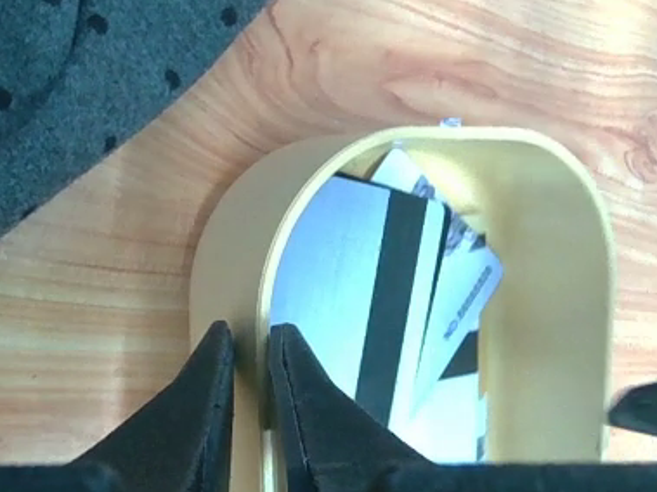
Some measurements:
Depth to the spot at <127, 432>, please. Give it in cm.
8.9 cm
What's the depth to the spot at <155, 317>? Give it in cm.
17.2 cm
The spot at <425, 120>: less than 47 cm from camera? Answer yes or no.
yes
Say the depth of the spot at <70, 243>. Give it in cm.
15.7 cm
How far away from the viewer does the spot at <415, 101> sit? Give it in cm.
21.9 cm
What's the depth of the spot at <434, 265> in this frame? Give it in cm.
20.0 cm
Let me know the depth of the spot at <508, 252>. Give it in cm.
22.2 cm
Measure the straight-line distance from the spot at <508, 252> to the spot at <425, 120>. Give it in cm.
4.5 cm
